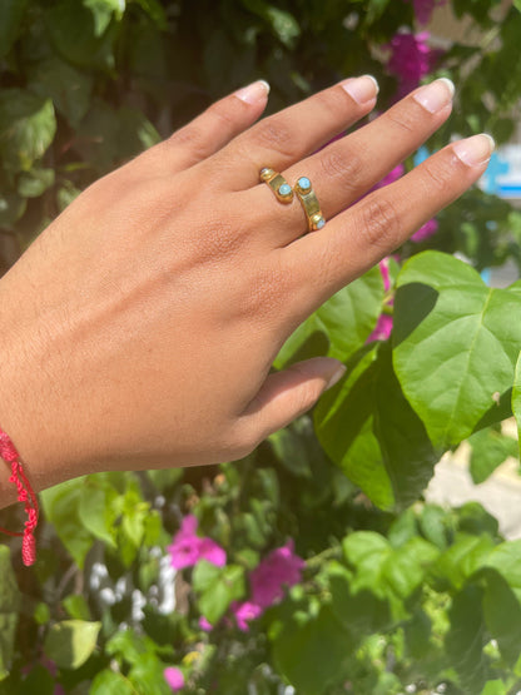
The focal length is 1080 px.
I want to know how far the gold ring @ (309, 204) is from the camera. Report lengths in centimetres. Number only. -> 38
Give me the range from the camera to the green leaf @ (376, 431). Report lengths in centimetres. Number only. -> 38
